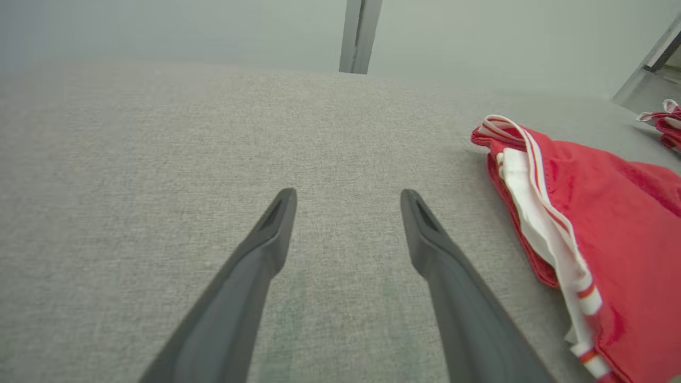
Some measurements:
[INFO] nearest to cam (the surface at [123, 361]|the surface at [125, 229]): The surface at [123, 361].
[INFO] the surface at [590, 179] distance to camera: 187 millimeters.
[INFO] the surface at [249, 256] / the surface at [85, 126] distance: 230 millimeters.
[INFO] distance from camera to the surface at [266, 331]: 118 millimeters.
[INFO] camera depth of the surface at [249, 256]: 73 millimeters.
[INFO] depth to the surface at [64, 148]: 178 millimeters.
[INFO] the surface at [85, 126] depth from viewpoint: 199 millimeters.
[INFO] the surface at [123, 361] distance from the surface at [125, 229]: 69 millimeters.
